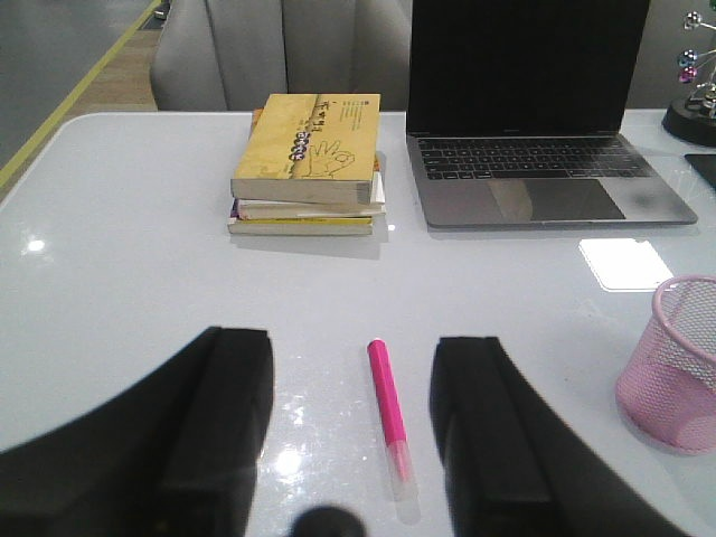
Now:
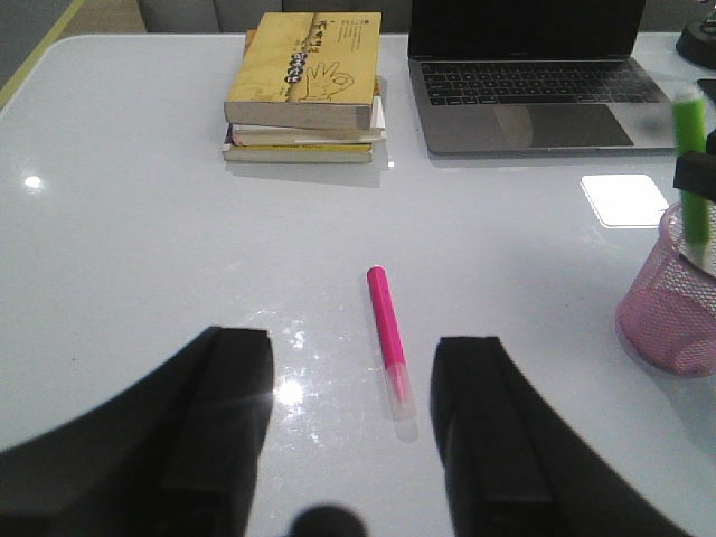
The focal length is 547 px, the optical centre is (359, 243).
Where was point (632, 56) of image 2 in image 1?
[620, 132]
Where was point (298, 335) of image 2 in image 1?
[298, 410]
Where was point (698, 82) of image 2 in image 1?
[686, 157]
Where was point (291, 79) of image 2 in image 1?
[295, 157]
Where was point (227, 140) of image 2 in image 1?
[233, 214]
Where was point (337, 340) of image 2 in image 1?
[338, 416]
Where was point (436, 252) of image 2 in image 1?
[436, 324]
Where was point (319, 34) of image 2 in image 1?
[322, 114]
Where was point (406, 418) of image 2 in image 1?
[408, 499]
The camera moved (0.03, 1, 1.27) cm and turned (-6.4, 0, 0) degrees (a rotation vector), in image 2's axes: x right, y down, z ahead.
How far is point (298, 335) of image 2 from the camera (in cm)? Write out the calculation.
Match in image 1: (298, 410)
Lens distortion: small
Corrected for the turn = (298, 410) rotated by (6.4, 0, 0) degrees = (300, 345)
Parallax in y = 345 - 335 = 10 px
Pixels from centre = 345 - 243 = 102 px
Depth = (focal length * move down - pixels from centre * move ahead) / parallax = (547 * 1 - 102 * 1.27) / 10 = (547 - 129.54) / 10 = 417.46 / 10 = 41.7 cm
